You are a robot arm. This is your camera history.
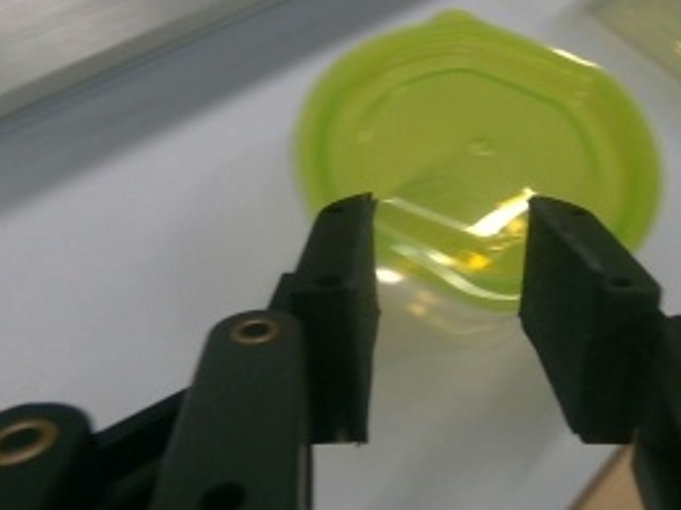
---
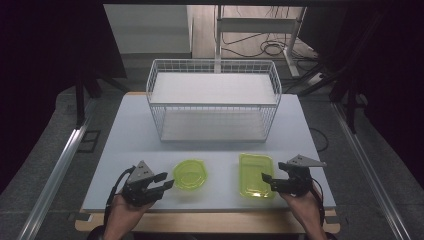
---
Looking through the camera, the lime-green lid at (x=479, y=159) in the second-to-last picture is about 20.0 cm away.
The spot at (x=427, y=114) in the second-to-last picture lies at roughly 20.7 cm from the camera.
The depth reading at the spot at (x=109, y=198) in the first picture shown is 22.7 cm.
